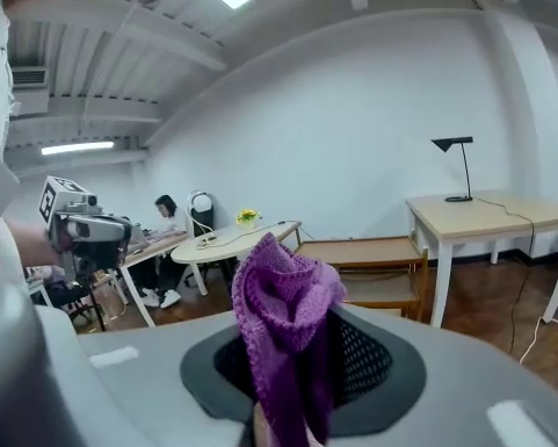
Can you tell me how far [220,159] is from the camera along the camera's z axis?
2.238m

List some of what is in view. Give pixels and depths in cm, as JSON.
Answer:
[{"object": "cloth", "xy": [284, 331], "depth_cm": 7.7}, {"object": "shelf", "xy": [374, 257], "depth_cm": 64.7}]

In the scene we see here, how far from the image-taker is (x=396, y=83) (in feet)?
3.601

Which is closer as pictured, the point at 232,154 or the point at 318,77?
the point at 318,77

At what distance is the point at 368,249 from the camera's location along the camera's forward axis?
73.8cm

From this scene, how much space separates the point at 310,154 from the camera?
1.660 m

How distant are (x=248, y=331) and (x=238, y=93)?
2.530 m

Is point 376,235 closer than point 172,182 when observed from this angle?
Yes

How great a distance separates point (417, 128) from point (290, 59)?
1513mm

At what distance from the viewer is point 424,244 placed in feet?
4.165

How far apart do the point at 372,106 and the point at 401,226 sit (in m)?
1.167

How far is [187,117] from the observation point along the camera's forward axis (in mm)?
2444

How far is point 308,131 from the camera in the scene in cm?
161.5

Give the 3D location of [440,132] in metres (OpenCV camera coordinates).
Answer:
(1.371, -0.804, 1.023)

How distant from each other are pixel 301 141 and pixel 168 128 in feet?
8.566

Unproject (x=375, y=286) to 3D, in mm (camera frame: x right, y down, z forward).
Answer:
(470, 320, 761)

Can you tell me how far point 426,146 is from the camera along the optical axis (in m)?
1.118

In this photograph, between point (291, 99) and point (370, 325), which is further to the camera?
point (291, 99)
